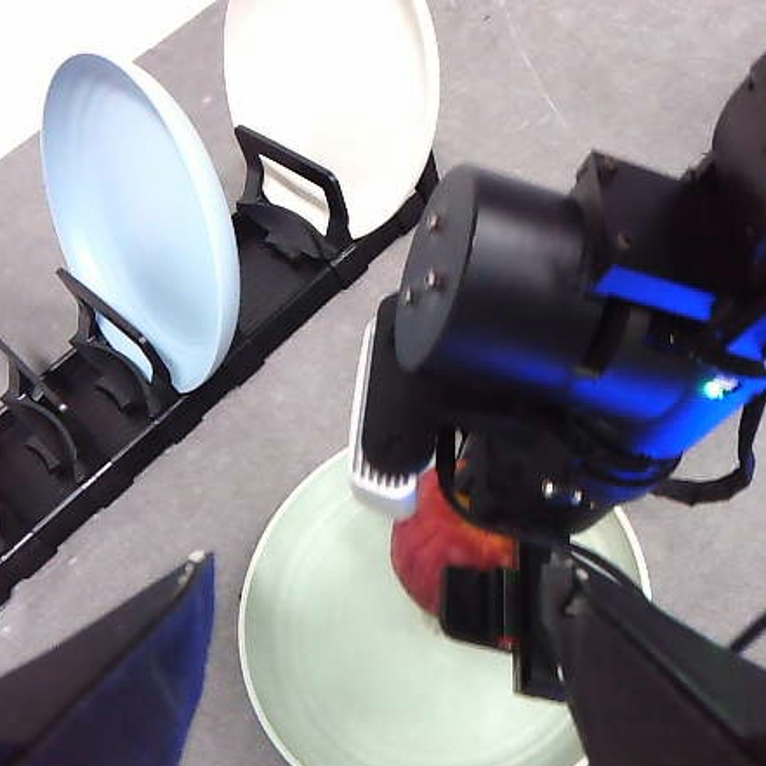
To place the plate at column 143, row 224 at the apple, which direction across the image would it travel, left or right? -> right
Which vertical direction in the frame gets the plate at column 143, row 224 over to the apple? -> down
